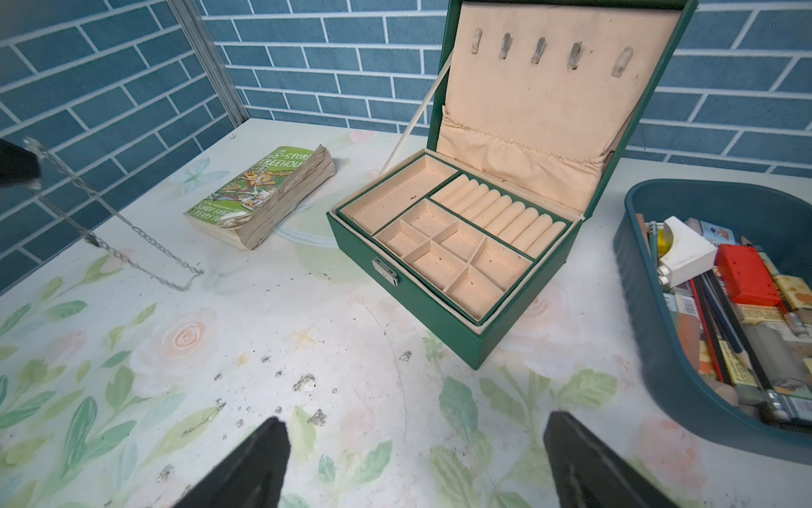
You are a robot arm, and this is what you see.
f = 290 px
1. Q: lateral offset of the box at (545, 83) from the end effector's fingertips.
14.4 cm right
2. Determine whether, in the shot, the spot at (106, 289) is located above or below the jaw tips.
above
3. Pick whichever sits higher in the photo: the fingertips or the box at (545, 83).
the box at (545, 83)
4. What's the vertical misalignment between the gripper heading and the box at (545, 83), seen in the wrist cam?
11.3 cm up
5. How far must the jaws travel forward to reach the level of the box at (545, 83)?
29.6 cm
